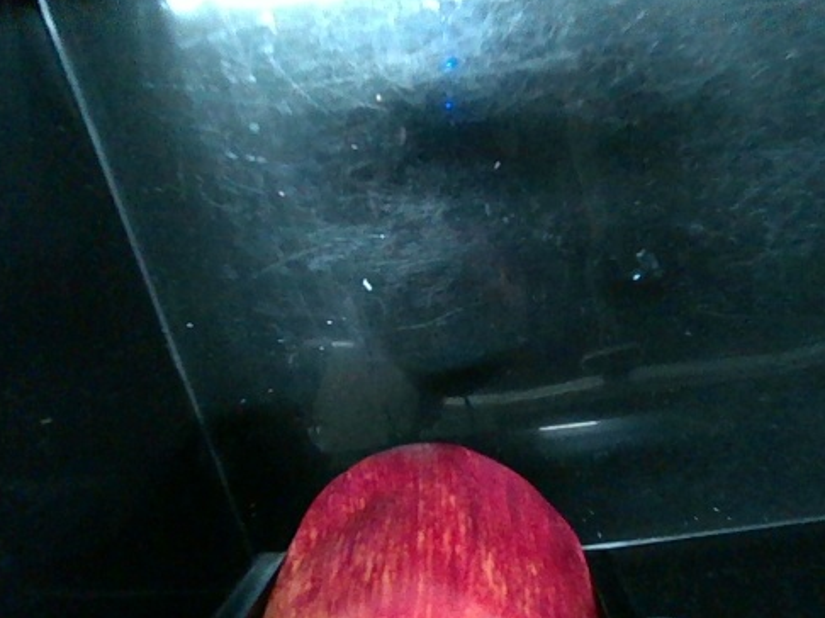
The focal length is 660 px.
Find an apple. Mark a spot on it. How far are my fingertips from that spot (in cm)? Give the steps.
Where the fingertips would meet: at (437, 577), depth: about 16.4 cm
Apple: at (430, 605), depth: about 11.0 cm
Ahead = object depth - fingertip depth = 11.0 - 16.4 = -5.4 cm
Right of the fingertips: about 0.2 cm
Down from the fingertips: about -1.6 cm
Distance = sqrt(ahead^2 + right^2 + down^2) = sqrt((-5.4)^2 + 0.2^2 + (-1.6)^2) = 5.6 cm
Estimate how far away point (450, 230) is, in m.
0.193
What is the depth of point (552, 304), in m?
0.203
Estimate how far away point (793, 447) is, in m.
0.227
